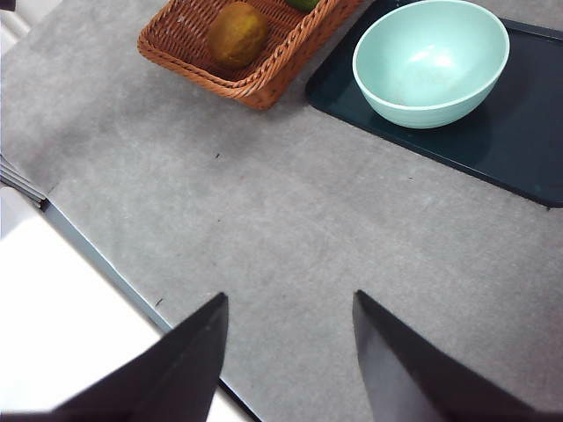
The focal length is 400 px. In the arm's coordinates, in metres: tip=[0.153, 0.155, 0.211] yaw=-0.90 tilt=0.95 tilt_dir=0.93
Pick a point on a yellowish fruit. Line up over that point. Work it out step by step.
Yellowish fruit: pixel (238, 33)
Going straight down, the gripper lands at: (378, 384)
Offset right in the image ~ -0.099 m
Offset up in the image ~ 0.335 m
Image right, in the arm's axes = (cos(yaw), sin(yaw)) = (cos(-0.90), sin(-0.90)) = (0.622, -0.783)
Image up, in the arm's axes = (-sin(yaw), cos(yaw)) = (0.783, 0.622)
Move = offset right * image right + offset up * image up = -0.099 * (0.622, -0.783) + 0.335 * (0.783, 0.622) = (0.201, 0.286) m
Goal = tip + move = (0.153, 0.155) + (0.201, 0.286) = (0.354, 0.441) m
Length of the move = sqrt(0.201**2 + 0.286**2) = 0.350 m
Lined up already (within 0.02 m)? 0.350 >= 0.02, so no
